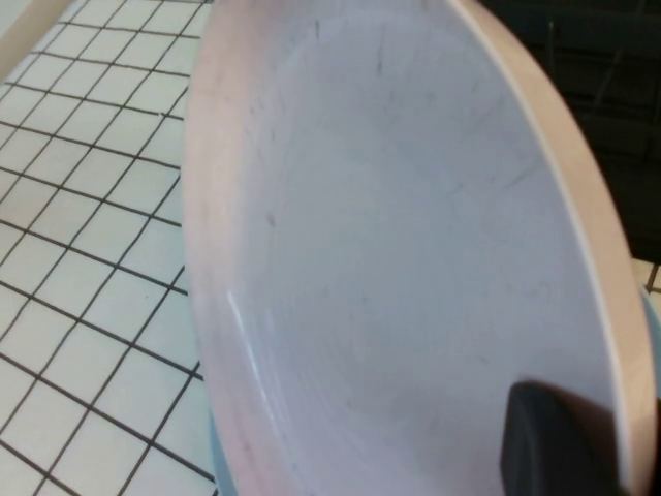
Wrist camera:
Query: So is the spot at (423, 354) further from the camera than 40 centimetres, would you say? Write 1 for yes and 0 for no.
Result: 0
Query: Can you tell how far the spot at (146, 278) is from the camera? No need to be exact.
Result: 43 centimetres.
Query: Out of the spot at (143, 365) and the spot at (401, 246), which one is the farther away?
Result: The spot at (143, 365).
